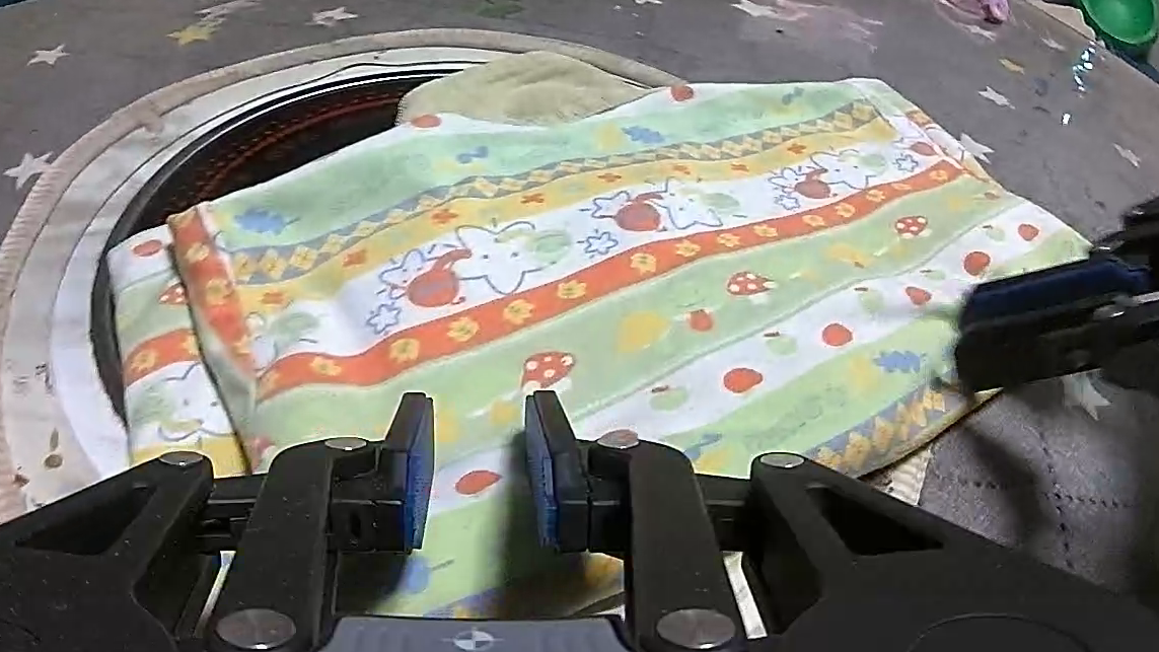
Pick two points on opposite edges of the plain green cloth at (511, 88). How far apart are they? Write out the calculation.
True size ~ 9.5 cm
Edge pixels: (417, 89), (637, 87)
Size in the image = sqrt((637 - 417)**2 + (89 - 87)**2) = 220 px
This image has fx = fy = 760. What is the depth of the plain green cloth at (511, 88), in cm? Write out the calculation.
Depth = focal length * true size / size in the image = 760 * 9.5 / 220 = 32.8 cm
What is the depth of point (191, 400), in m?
0.186
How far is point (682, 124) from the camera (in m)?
0.280
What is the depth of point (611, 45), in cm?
37.1
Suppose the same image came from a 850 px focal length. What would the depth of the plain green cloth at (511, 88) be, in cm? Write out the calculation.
Depth = focal length * true size / size in the image = 850 * 9.5 / 220 = 36.7 cm
